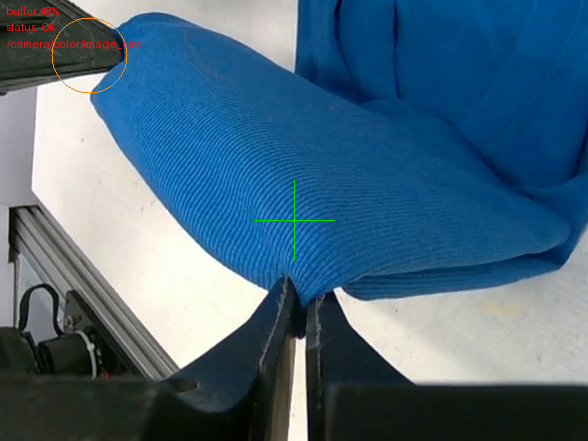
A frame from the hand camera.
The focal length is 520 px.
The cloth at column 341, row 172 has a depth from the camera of 6.3 in.
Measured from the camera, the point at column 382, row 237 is 5.7 in away.
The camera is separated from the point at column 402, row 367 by 12.2 in.
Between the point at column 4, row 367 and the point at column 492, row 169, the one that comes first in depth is the point at column 492, row 169.
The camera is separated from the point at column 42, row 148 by 28.5 in.
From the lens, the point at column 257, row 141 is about 6.5 in away.
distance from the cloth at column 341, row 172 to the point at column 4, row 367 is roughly 20.2 in
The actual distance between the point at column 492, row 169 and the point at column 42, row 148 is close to 25.7 in.
